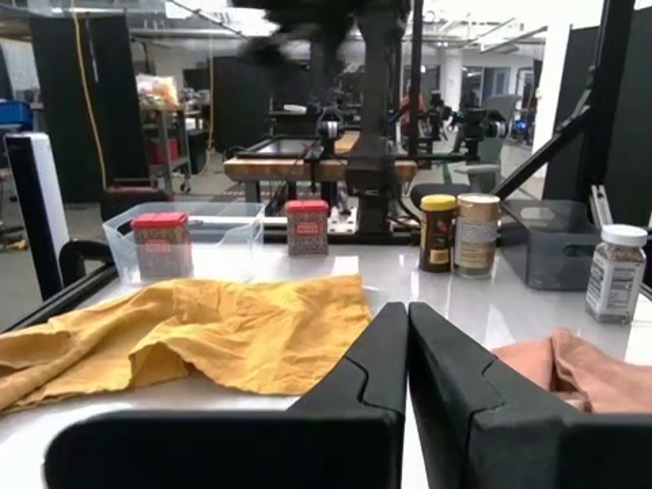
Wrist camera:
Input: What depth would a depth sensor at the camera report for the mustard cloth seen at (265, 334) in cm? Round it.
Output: Roughly 46 centimetres
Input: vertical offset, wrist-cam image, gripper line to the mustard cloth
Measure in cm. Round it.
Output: Down by 18 centimetres
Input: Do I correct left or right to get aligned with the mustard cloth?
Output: Left
